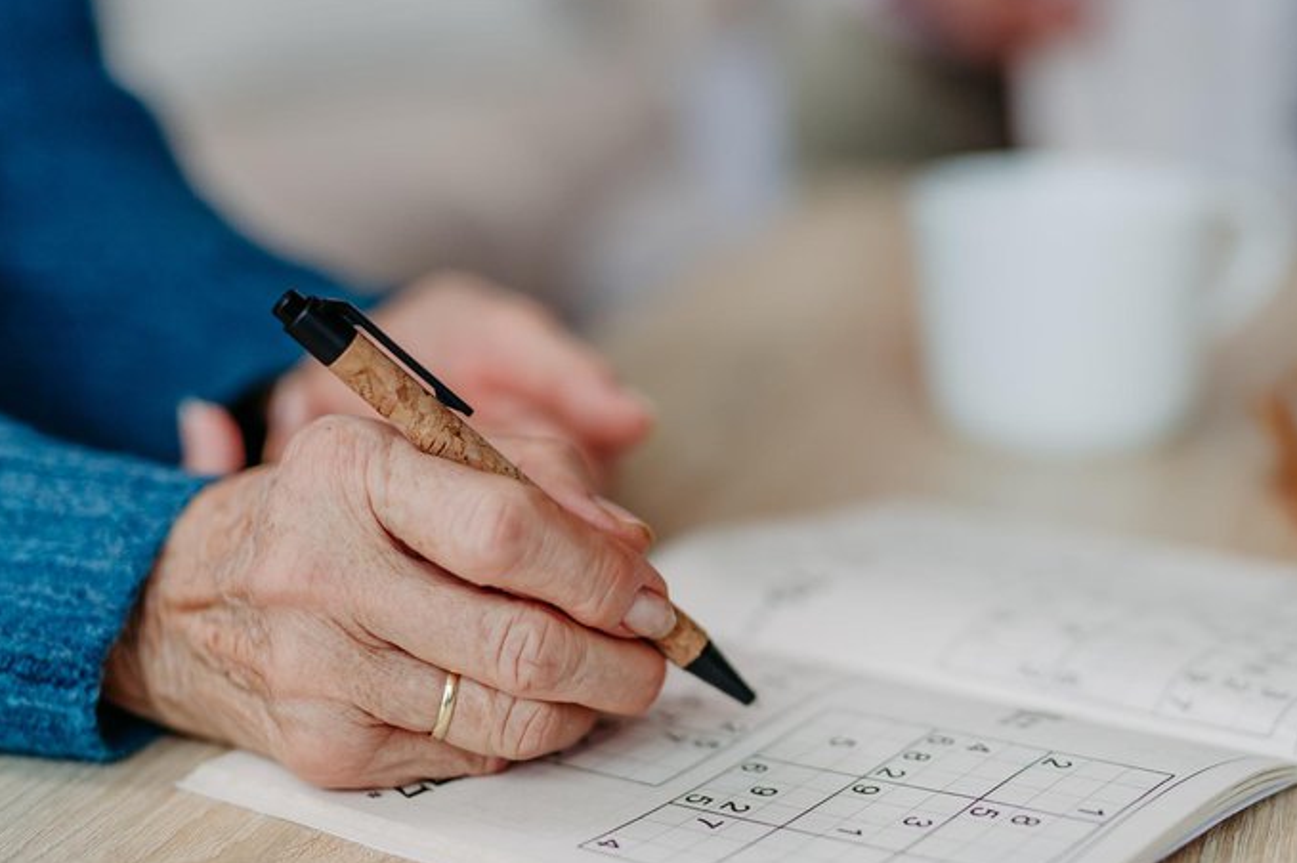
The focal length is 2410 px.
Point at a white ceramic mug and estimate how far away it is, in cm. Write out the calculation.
Position in the image: (1082, 293)
Edges: (925, 323), (1288, 254)
Size in pixels = √((1288 - 925)² + (323 - 254)²) = 369 px
Physical size ≈ 10.8 cm
Distance from the camera = focal length · physical size / size in pixels = 2410 · 10.8 / 369 = 70.5 cm
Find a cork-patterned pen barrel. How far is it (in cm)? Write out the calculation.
Position in the image: (451, 436)
Edges: (287, 294), (749, 699)
Size in pixels = √((749 - 287)² + (699 - 294)²) = 614 px
Physical size ≈ 11.7 cm
Distance from the camera = focal length · physical size / size in pixels = 2410 · 11.7 / 614 = 45.9 cm
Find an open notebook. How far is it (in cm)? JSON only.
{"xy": [931, 745], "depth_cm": 48.9}
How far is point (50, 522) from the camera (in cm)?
50.1
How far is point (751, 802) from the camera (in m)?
0.47
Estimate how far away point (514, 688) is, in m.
0.47
